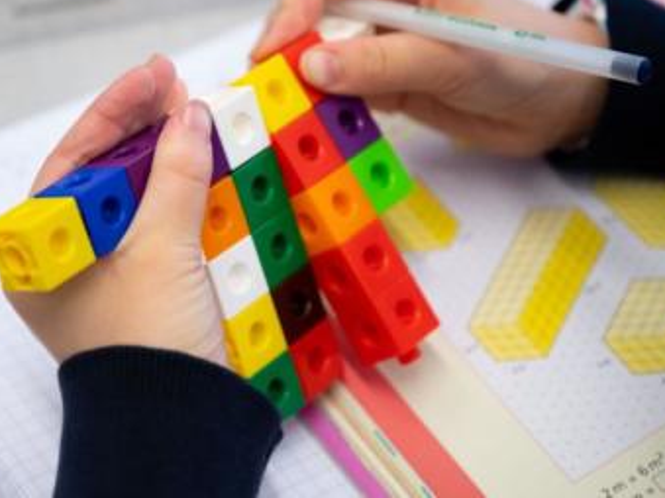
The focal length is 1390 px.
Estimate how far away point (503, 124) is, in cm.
50.1
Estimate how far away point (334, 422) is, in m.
0.43
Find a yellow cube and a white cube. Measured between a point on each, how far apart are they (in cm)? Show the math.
Yellow cube: pixel (40, 244), depth ≈ 35.8 cm
White cube: pixel (238, 124), depth ≈ 41.2 cm
Difference in the image plane ≈ 6.1 cm
Depth difference = 41.2 − 35.8 = 5.4 cm
Distance = √(difference in the image plane² + depth difference²) = √(6.1² + 5.4²) = 8.1 cm
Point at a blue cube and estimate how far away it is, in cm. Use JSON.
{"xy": [99, 202], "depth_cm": 37.2}
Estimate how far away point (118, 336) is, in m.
0.38
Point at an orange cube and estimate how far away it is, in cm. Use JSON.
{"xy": [332, 210], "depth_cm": 42.3}
